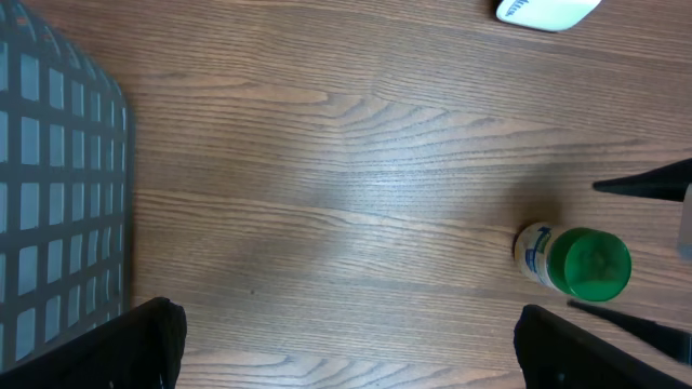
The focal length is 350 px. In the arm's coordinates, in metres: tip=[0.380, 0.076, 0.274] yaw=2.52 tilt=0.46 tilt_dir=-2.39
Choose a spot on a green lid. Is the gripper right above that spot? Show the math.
Green lid: pixel (589, 260)
Going straight down, the gripper lands at: (320, 226)
Gap right in the image ≈ 0.224 m
Gap up in the image ≈ -0.021 m
Image right, in the arm's axes = (cos(yaw), sin(yaw)) = (cos(2.52), sin(2.52)) = (-0.813, 0.582)
Image up, in the arm's axes = (-sin(yaw), cos(yaw)) = (-0.582, -0.813)
Move = gap right × image right + gap up × image up = 0.224 × (-0.813, 0.582) + (-0.021) × (-0.582, -0.813) = (-0.170, 0.147) m
Goal = tip + move = (0.380, 0.076) + (-0.170, 0.147) = (0.210, 0.223) m
Distance to move = √((-0.170)² + 0.147²) = 0.225 m
Lined up (within 0.02 m)? 0.225 ≥ 0.02, so no
